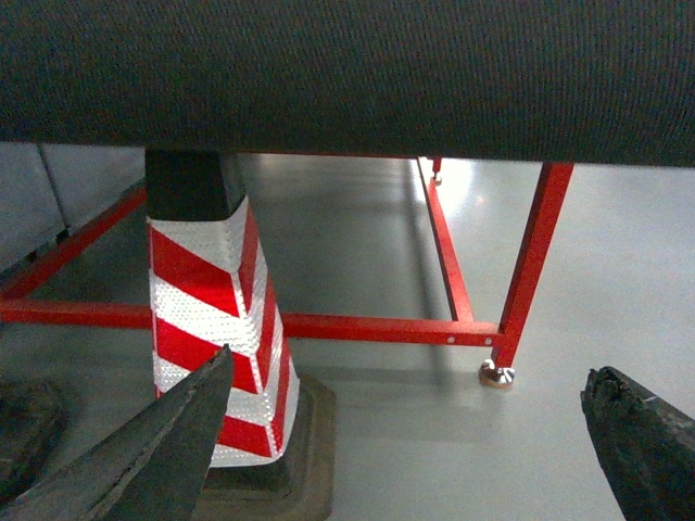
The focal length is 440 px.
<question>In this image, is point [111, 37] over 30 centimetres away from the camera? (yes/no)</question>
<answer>No.</answer>
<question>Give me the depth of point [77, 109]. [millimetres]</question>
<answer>144 millimetres.</answer>
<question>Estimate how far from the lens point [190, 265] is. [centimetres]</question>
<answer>It's roughly 55.5 centimetres from the lens.</answer>
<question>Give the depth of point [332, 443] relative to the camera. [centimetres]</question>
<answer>Maybe 82.3 centimetres.</answer>
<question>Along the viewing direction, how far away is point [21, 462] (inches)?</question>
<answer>I'd estimate 29.5 inches.</answer>
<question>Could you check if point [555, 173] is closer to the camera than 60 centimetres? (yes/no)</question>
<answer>No.</answer>
